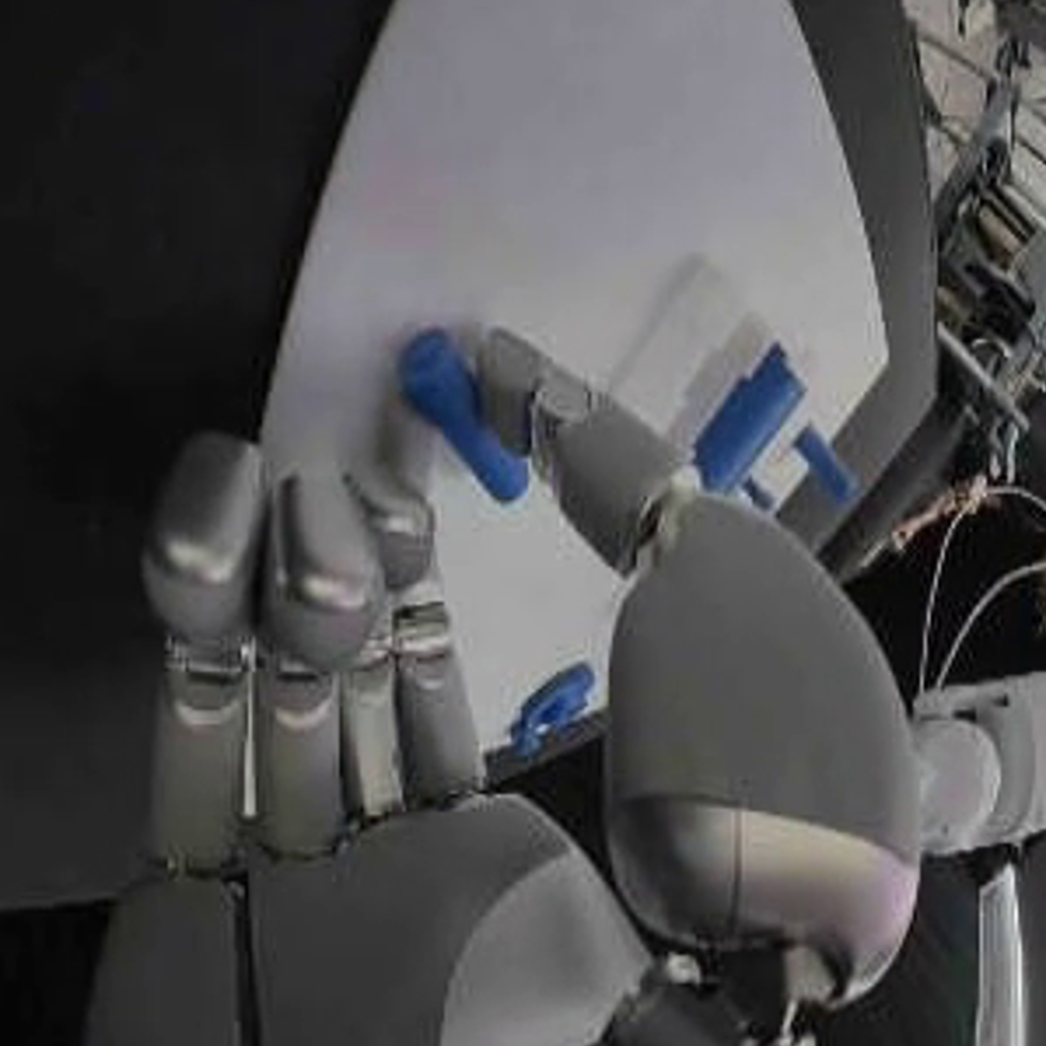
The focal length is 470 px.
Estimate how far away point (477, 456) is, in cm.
12.6
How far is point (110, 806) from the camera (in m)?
0.190
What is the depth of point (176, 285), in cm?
7.9
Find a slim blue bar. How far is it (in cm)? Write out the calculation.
Location: (432, 372)
Opposite edges: (410, 339), (511, 500)
Size in the image = √((511 − 410)² + (500 − 339)²) = 190 px
Actual size ≈ 4.7 cm
Distance = focal length × actual size / size in the image = 470 × 4.7 / 190 = 11.6 cm
